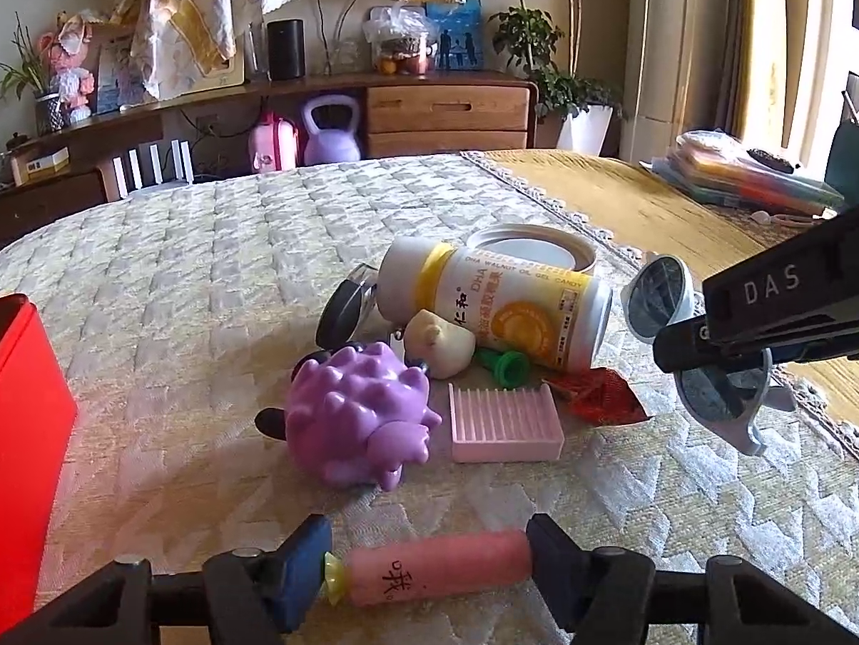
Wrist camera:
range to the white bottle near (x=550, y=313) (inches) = 8.6
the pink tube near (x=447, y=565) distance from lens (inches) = 5.7
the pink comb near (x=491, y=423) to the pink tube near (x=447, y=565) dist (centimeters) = 7.8
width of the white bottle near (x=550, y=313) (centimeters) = 4.3
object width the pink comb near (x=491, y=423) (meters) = 0.043
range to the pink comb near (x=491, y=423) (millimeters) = 211
